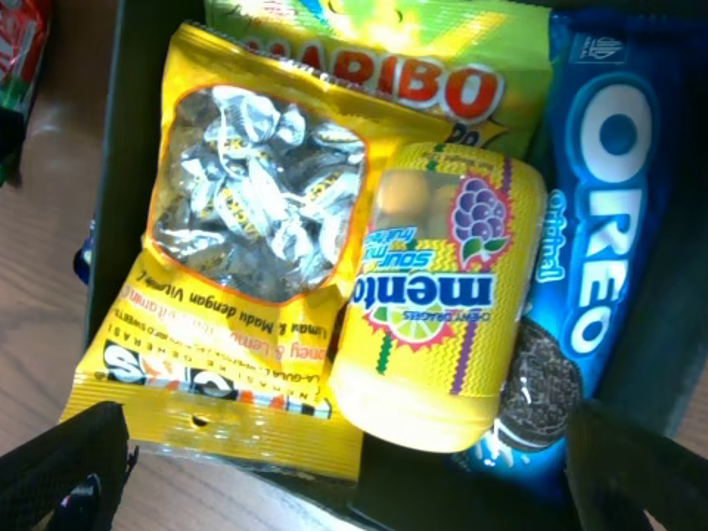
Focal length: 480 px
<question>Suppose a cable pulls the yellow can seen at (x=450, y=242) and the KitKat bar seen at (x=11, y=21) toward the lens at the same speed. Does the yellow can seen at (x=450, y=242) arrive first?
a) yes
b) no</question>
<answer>a) yes</answer>
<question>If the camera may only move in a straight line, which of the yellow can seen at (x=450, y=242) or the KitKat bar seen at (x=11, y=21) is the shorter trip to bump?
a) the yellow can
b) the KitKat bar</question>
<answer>a) the yellow can</answer>
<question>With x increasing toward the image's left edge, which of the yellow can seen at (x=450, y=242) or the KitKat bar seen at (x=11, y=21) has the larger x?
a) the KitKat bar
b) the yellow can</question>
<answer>a) the KitKat bar</answer>
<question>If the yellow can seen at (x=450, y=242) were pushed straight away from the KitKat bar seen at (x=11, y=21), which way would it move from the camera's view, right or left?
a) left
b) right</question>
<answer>b) right</answer>
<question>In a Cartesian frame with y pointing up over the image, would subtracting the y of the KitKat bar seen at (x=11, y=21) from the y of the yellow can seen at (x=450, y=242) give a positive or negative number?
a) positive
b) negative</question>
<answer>b) negative</answer>
